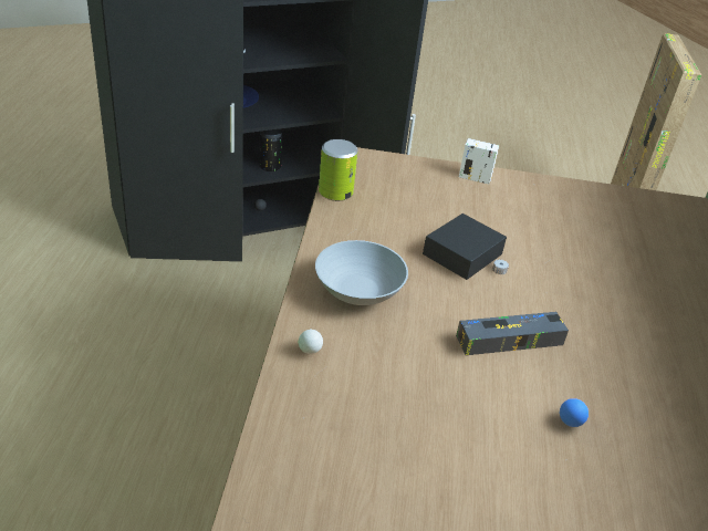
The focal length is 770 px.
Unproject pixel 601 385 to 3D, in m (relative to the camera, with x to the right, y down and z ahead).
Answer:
(0.403, 0.196, 1.249)

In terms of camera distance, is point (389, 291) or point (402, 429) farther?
point (389, 291)

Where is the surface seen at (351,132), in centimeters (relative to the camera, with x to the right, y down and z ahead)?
(-0.9, -43.9, 252.5)

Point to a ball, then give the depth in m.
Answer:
(573,413), 1.146 m

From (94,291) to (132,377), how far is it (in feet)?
1.313

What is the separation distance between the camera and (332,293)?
131.7 centimetres

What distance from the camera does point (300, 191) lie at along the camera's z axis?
291.1 cm

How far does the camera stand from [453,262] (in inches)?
56.72

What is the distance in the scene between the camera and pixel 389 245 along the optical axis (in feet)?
4.928

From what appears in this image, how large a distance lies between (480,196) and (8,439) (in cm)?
130.4

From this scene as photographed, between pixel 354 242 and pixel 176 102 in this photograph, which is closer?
pixel 354 242

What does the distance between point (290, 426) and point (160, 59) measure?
134.5cm

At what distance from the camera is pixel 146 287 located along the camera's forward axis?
2.416 metres

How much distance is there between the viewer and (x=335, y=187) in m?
1.582

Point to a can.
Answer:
(337, 169)

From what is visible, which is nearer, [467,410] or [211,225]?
[467,410]

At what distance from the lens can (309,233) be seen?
4.941 ft

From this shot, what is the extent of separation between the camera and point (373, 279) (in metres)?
1.405

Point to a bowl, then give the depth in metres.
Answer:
[361, 271], 1.417 metres

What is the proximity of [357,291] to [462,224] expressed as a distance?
0.904 ft

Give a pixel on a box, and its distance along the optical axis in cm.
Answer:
(478, 160), 169.3 cm
